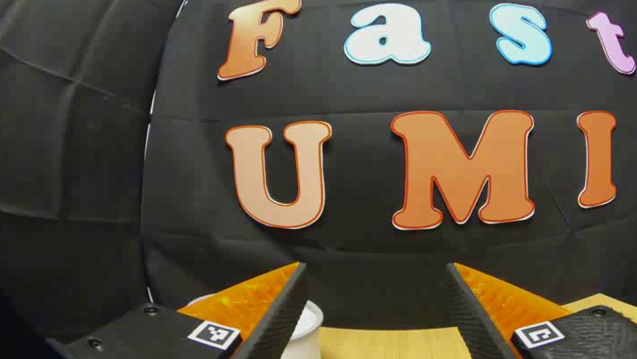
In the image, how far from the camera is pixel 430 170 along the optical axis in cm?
55.1

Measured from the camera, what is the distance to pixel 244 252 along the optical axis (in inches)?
25.91

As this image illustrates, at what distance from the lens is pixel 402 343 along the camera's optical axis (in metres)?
0.548

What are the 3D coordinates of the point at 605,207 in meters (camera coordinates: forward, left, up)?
(0.430, -0.700, -0.128)

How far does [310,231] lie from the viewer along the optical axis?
61.9 centimetres

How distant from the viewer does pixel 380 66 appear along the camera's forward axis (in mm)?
602

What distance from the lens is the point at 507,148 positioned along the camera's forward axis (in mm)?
509

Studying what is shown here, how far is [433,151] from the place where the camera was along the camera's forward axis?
54.8cm

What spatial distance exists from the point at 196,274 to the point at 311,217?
40.2 centimetres

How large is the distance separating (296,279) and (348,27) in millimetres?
734

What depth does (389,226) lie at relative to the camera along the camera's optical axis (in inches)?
22.93

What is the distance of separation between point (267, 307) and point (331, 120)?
0.541 metres

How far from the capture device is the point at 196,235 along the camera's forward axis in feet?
2.232

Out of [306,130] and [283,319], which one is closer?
[283,319]

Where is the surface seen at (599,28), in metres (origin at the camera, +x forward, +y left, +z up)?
(0.395, -0.833, 0.483)

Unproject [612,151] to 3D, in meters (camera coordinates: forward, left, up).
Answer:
(0.417, -0.733, 0.035)

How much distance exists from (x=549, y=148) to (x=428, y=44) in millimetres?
415

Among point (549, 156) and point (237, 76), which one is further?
point (237, 76)

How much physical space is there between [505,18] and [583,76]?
0.941ft

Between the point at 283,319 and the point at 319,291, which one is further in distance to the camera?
the point at 319,291

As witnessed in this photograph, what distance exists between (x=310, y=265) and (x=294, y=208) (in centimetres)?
15.8
